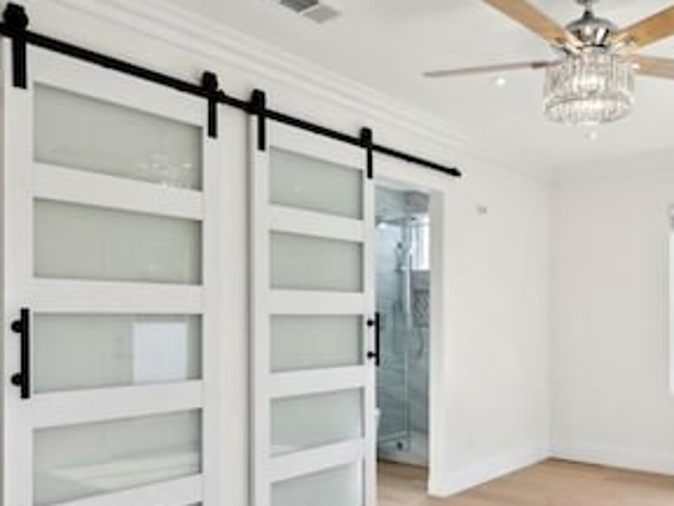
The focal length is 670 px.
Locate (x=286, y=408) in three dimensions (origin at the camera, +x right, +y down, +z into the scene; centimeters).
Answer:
(-25, 85, 361)

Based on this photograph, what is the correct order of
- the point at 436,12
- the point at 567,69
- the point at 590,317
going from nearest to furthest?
the point at 567,69
the point at 436,12
the point at 590,317

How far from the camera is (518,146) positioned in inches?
201

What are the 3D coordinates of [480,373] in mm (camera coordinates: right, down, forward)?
(1131, 942, 5015)

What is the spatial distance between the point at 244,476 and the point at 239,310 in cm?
83

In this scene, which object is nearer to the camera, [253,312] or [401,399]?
[253,312]

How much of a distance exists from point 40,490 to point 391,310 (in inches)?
145

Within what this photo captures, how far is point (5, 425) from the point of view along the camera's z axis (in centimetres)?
266

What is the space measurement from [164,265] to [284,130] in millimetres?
988

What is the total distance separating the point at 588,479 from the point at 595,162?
2.62 meters

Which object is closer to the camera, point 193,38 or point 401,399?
point 193,38

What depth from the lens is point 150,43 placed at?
10.6 ft

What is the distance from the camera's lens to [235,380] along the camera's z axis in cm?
338

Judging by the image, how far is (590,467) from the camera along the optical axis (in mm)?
5204

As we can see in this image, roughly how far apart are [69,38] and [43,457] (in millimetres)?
1667

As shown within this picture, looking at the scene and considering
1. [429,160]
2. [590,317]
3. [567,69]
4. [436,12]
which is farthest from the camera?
[590,317]

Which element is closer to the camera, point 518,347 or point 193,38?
point 193,38

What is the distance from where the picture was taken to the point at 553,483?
15.6ft

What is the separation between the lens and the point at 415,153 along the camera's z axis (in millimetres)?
4573

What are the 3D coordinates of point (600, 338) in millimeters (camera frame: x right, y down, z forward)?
(2272, 732, 5409)

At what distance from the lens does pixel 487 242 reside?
519 cm

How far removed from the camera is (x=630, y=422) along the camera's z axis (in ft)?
16.9

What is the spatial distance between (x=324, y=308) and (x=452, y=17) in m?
1.65
